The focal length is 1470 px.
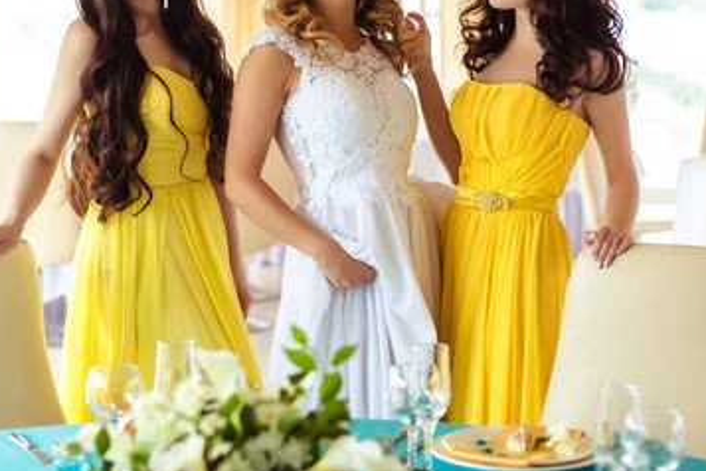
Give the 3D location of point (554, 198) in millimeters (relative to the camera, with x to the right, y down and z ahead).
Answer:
(470, -85, 3435)

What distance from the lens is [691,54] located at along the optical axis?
14076mm

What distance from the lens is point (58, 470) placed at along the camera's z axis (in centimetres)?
197

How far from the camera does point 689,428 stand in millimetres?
2762

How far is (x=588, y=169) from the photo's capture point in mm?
7441

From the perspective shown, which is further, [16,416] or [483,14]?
[483,14]

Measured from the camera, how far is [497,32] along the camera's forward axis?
352 cm

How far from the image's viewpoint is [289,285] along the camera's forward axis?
3.41 metres

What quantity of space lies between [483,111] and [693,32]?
11.2 meters

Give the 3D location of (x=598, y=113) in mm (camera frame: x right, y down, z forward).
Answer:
(559, -277, 3358)

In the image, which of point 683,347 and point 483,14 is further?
point 483,14

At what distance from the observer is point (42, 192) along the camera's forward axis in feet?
11.4

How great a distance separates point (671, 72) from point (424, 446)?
1232 cm

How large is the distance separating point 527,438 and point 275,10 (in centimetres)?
133

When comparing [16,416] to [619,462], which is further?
[16,416]

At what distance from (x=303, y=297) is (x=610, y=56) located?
2.90 feet

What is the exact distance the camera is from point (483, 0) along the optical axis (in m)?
3.51

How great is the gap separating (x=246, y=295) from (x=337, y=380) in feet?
7.26

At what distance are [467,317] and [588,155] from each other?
162 inches

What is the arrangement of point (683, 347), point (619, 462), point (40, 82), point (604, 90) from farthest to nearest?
point (40, 82)
point (604, 90)
point (683, 347)
point (619, 462)

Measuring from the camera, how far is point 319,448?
156 cm

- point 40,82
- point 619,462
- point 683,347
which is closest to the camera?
point 619,462

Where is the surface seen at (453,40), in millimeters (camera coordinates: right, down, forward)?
(935, -1807, 13634)
